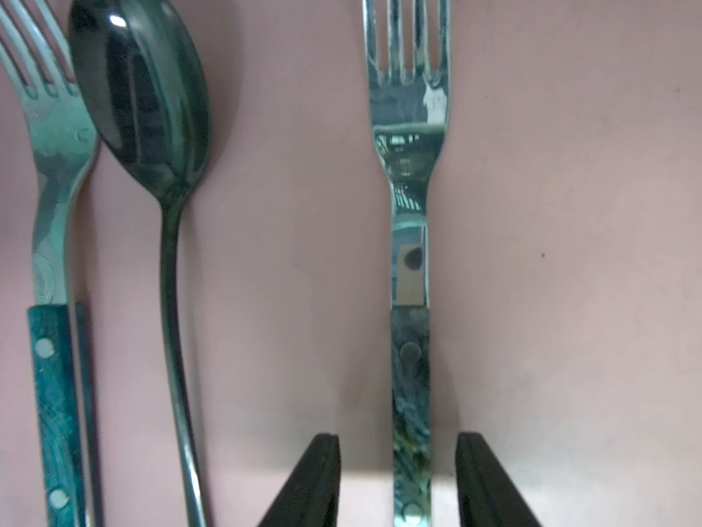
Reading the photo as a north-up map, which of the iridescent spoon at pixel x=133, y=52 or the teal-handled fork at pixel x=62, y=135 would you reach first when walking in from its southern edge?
the teal-handled fork

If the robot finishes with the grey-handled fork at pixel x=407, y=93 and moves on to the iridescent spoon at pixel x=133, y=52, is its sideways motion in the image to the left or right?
left

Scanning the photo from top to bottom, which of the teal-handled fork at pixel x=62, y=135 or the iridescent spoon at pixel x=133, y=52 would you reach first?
the iridescent spoon

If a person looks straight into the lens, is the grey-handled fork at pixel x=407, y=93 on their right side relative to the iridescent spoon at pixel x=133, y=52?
no

